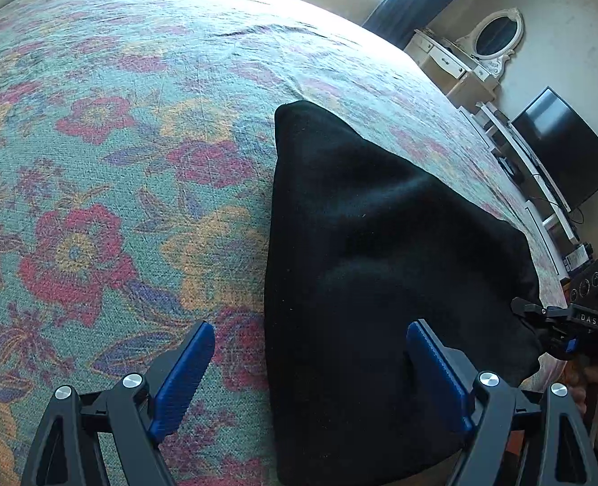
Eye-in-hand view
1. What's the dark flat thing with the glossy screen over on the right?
It looks like a black TV.
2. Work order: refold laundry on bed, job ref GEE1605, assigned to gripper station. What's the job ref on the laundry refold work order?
The job ref is GEE1605.
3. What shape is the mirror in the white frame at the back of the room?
The mirror is oval.
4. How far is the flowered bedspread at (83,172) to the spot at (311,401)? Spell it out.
nineteen centimetres
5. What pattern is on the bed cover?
Multicolored floral print
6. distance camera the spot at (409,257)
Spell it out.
sixteen centimetres
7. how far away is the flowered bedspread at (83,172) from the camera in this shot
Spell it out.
fourteen centimetres
